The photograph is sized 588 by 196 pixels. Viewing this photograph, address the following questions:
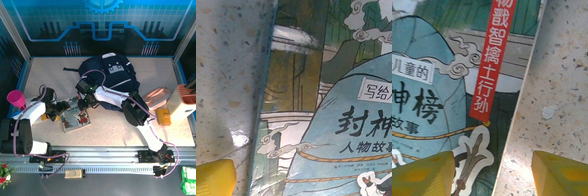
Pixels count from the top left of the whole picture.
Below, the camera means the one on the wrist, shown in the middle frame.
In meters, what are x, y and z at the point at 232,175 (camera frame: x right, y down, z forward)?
(-0.030, 0.039, 0.095)

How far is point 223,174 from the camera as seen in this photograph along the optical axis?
8.5 centimetres

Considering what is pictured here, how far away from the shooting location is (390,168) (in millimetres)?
141

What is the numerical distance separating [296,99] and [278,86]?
0.47 inches

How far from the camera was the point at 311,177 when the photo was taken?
12.2 centimetres

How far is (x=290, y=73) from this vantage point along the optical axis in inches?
3.61

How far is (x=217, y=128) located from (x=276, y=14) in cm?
6.2

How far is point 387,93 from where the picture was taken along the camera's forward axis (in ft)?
0.374

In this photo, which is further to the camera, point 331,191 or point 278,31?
point 331,191

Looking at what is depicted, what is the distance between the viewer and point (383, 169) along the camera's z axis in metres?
0.139

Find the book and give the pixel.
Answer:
[359, 112]

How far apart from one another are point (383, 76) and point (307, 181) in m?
0.083

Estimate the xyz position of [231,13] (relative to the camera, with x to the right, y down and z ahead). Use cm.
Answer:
(-2.6, -3.5, 8.1)

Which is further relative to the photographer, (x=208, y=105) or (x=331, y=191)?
(x=331, y=191)

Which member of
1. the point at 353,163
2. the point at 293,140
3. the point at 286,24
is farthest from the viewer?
the point at 353,163

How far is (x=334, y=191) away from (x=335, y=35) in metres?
0.108

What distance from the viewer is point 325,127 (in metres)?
0.109

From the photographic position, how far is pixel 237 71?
0.090 meters
